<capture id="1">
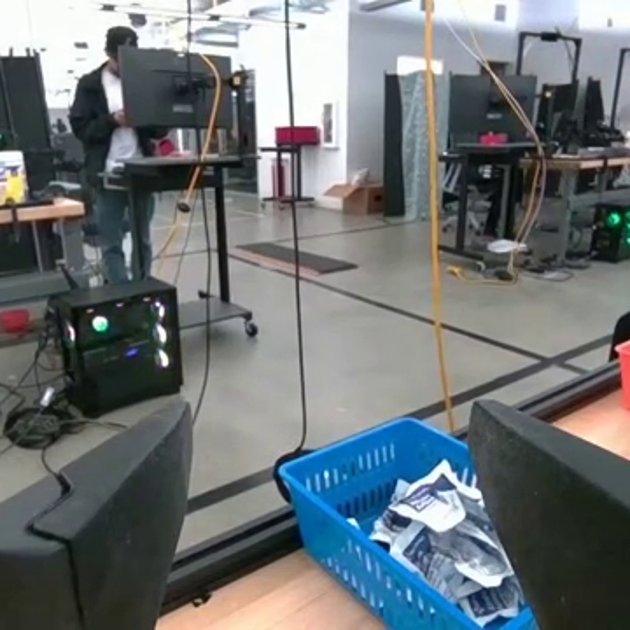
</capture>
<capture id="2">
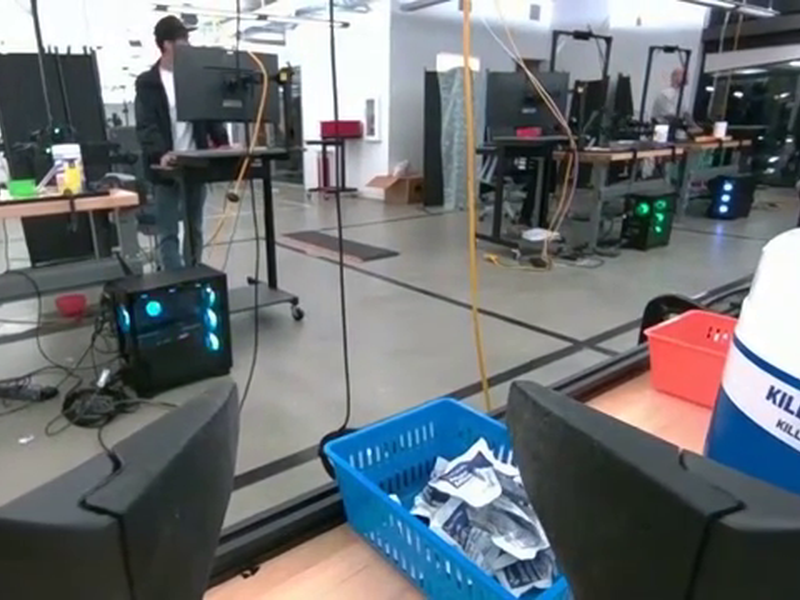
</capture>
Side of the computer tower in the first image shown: left.
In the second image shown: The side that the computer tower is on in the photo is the left.
